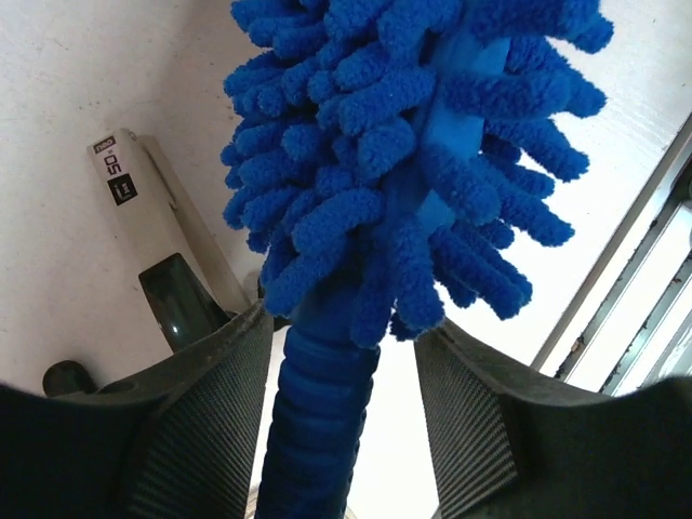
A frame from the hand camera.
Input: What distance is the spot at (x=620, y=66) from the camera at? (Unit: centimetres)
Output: 25.5
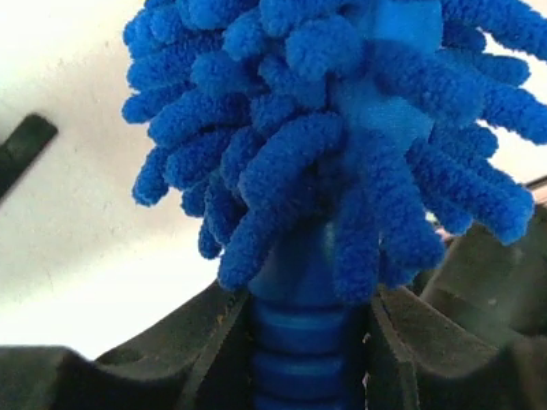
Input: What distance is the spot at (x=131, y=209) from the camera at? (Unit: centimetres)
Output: 38.4
